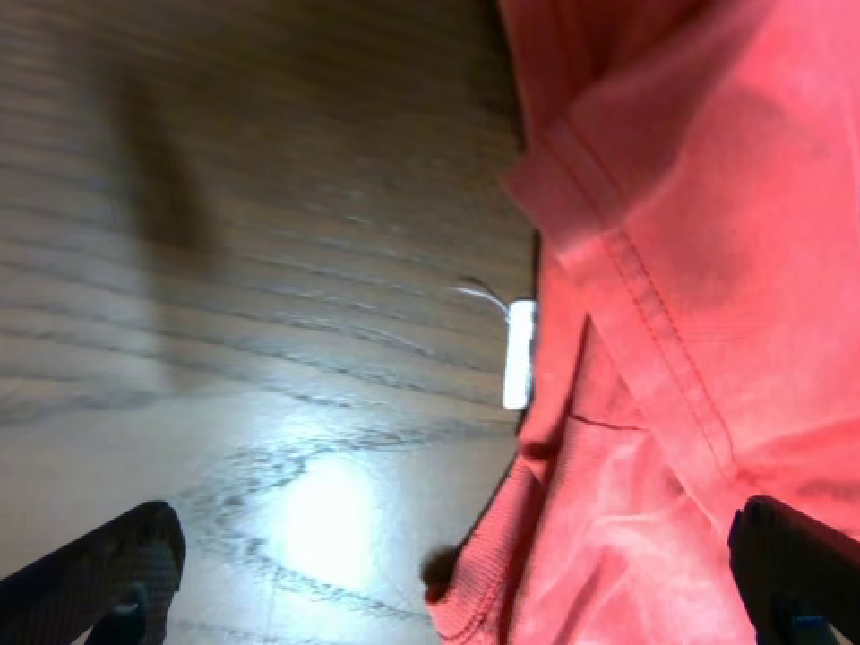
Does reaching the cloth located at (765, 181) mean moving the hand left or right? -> Right
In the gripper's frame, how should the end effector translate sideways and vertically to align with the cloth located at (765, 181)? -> Right: 7.9 centimeters and up: 4.0 centimeters
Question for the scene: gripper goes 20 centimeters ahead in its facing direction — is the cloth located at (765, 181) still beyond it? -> No
